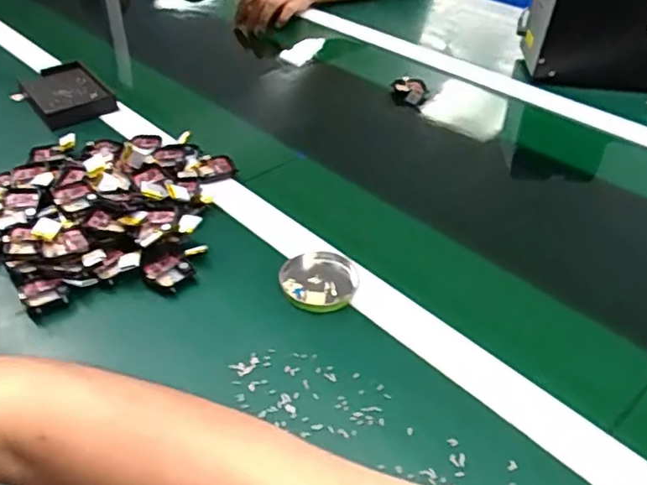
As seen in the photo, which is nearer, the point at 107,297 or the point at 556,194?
the point at 107,297

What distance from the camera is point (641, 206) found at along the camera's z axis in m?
0.939

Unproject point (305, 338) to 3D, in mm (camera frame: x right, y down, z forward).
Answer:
(-14, 74, 459)

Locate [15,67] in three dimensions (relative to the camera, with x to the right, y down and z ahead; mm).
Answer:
(-426, -242, 793)

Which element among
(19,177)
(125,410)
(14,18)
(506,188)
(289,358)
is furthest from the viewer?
(14,18)

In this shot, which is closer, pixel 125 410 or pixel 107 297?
pixel 125 410

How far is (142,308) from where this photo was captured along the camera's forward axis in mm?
481

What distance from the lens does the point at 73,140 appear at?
640 mm

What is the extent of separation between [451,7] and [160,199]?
2.612 feet

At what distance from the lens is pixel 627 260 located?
1019mm

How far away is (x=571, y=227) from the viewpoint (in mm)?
986

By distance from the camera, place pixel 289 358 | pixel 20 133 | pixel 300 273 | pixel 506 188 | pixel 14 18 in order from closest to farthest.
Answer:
pixel 289 358
pixel 300 273
pixel 20 133
pixel 506 188
pixel 14 18

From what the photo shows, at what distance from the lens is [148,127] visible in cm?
69.5

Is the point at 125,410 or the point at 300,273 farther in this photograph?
the point at 300,273

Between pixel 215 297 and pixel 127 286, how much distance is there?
76mm

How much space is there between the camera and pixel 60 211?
1.731 ft

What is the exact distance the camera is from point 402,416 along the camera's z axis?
0.408 meters

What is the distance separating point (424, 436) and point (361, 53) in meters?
0.644

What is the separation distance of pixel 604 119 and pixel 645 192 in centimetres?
24.0

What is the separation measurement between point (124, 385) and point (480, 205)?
773 millimetres

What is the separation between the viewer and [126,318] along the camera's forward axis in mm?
474

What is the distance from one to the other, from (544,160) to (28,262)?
0.706m

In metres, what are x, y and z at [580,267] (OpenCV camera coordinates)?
(0.437, 0.042, 1.044)
